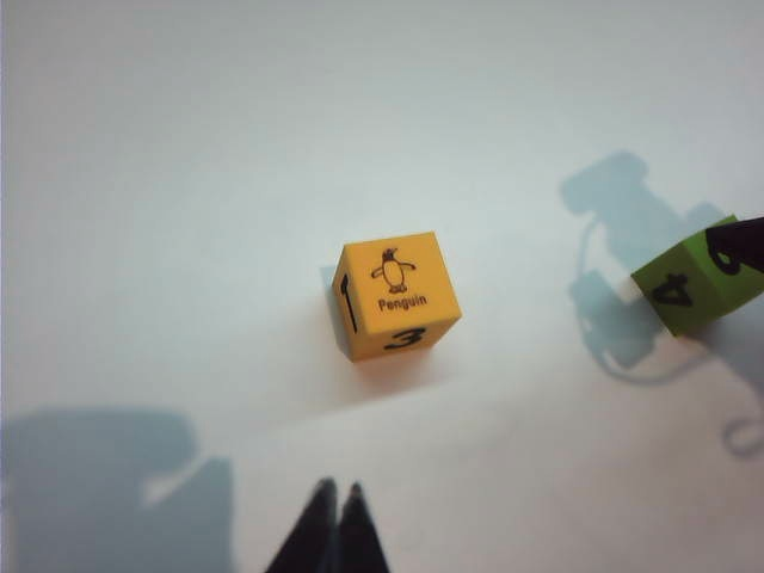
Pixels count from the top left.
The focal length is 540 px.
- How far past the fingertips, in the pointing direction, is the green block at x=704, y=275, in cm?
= 22.7
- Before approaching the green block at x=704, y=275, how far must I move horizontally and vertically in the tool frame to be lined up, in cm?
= right by 19.4 / down by 7.2
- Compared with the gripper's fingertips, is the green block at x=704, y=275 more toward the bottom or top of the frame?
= top
